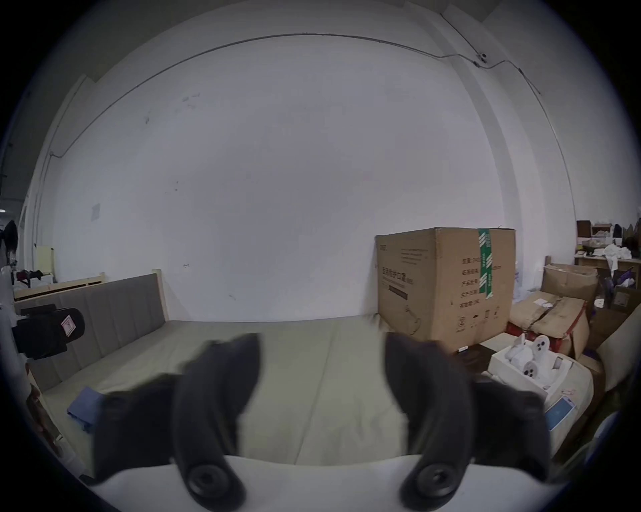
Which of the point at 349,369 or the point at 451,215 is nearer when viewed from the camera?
the point at 349,369

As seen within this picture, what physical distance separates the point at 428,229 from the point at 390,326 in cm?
59.7

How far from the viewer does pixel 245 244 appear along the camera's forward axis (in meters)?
1.102

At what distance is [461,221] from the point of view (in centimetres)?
119.2

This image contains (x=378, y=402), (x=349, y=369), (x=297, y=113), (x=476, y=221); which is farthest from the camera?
(x=476, y=221)

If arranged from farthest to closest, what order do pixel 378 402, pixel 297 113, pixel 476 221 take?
1. pixel 476 221
2. pixel 297 113
3. pixel 378 402

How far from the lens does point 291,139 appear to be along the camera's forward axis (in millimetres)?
1087

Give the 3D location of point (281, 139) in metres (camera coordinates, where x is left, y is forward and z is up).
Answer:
(0.259, 1.082, 0.771)

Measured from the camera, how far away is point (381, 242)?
3.500ft

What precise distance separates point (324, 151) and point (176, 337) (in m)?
1.447

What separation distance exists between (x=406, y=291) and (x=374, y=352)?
11.70 inches

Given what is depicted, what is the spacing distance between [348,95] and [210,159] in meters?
1.112

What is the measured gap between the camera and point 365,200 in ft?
3.735

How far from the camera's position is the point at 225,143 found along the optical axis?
3.465 feet

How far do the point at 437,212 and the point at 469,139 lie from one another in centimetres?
92.4

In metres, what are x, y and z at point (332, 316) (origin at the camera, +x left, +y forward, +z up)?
(-0.073, 1.158, -0.383)

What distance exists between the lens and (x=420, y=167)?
45.20 inches

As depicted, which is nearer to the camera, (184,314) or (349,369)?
(349,369)

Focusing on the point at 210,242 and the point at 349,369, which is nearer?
the point at 349,369

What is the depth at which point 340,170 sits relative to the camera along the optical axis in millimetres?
1118

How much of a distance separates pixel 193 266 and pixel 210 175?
0.621m

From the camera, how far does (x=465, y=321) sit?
0.565m

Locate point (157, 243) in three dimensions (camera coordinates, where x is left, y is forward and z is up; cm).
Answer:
(119.7, 104.9, 9.6)
